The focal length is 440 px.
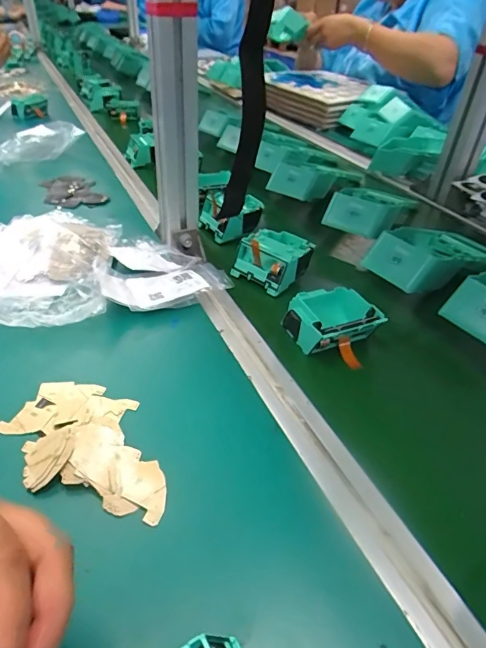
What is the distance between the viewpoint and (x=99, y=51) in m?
1.80

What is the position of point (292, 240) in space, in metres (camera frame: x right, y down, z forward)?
(0.059, -0.100, 0.537)

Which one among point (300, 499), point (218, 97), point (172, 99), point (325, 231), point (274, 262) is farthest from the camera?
point (218, 97)

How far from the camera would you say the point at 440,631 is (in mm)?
253

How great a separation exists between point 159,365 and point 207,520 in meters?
0.15

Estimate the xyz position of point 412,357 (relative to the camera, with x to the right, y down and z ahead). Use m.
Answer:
(0.170, 0.035, 0.457)

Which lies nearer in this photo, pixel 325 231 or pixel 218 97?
pixel 325 231

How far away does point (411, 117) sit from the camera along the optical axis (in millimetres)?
882

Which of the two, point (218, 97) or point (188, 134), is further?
point (218, 97)

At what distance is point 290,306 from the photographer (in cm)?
45.5

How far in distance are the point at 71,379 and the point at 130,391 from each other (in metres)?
0.06

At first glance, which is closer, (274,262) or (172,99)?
(172,99)

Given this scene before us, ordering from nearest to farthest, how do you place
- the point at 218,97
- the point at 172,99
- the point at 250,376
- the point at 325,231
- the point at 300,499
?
the point at 300,499 → the point at 250,376 → the point at 172,99 → the point at 325,231 → the point at 218,97

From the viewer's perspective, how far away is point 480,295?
1.455 ft

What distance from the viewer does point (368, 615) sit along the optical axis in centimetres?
25.8

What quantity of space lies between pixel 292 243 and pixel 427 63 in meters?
0.80

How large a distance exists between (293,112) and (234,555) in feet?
3.45

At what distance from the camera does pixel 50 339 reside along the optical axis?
42.5 cm

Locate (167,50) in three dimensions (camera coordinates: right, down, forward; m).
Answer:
(-0.074, -0.264, 0.425)

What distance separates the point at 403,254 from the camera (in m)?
0.51

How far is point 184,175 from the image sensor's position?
0.51m

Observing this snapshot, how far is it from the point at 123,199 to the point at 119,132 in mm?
471

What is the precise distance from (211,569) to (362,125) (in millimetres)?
902
